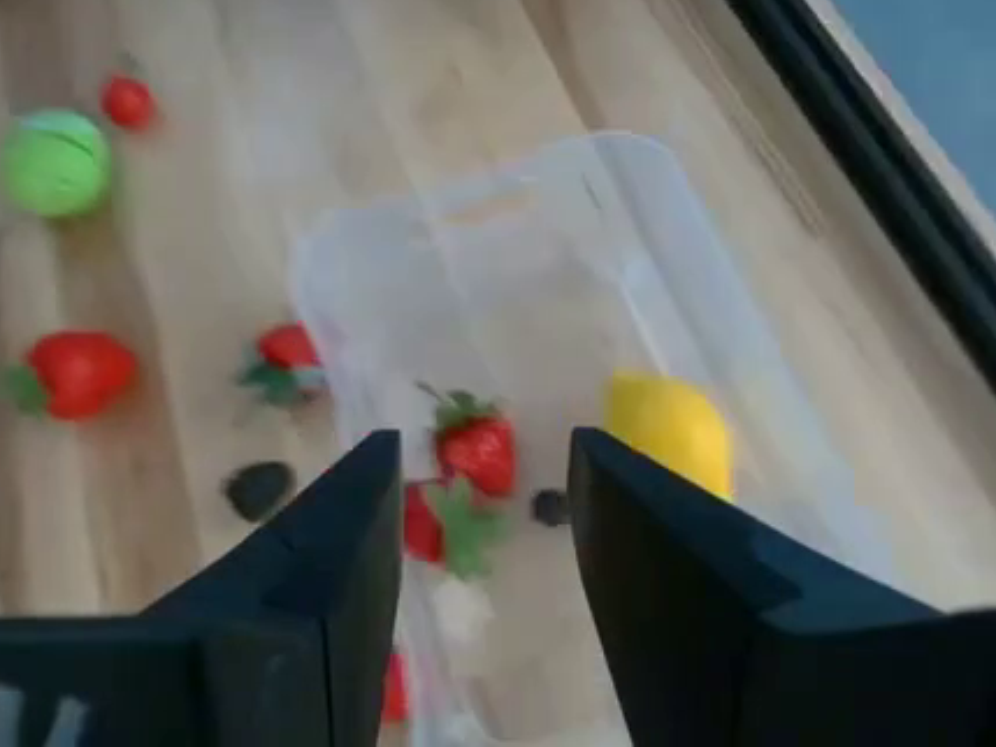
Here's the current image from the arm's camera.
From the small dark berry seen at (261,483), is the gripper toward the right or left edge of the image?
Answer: Right
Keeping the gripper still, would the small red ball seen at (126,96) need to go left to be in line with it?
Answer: No
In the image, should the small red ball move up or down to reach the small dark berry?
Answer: Down
